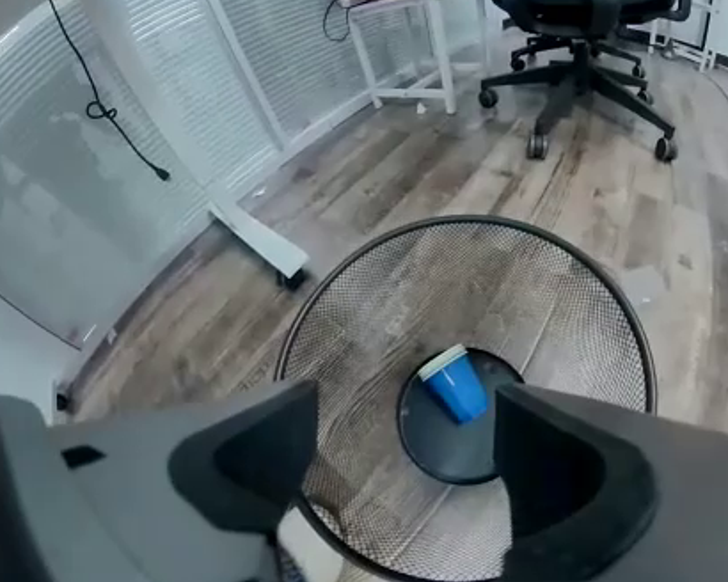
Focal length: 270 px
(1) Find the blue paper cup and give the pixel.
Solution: (451, 387)
